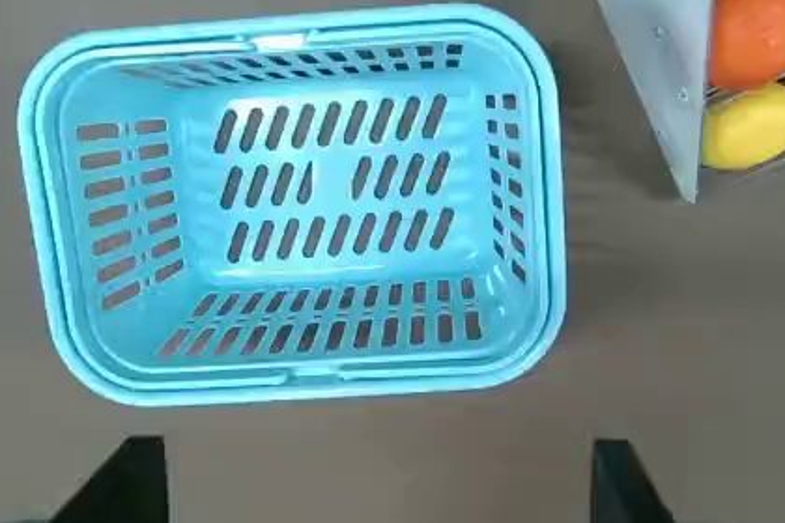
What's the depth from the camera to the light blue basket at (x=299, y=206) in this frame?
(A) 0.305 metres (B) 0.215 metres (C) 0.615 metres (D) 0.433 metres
(C)
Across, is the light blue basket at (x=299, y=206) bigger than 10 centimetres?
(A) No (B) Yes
(B)
